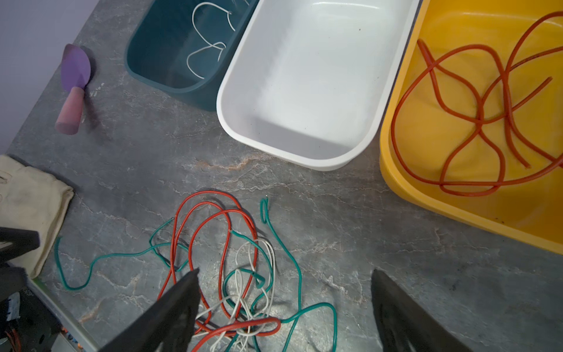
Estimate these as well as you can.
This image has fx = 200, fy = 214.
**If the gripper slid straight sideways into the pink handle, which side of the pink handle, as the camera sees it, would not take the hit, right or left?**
Left

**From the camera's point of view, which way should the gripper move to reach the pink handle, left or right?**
Left

